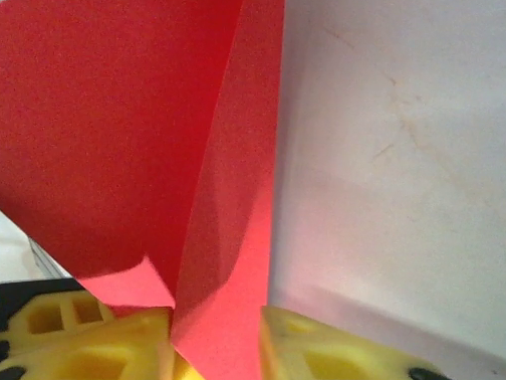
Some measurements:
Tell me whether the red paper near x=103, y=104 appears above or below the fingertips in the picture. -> above
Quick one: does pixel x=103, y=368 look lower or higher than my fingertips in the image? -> lower
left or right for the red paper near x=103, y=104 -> left
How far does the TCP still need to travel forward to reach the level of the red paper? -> 0.7 centimetres
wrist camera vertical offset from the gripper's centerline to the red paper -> up by 5.1 centimetres
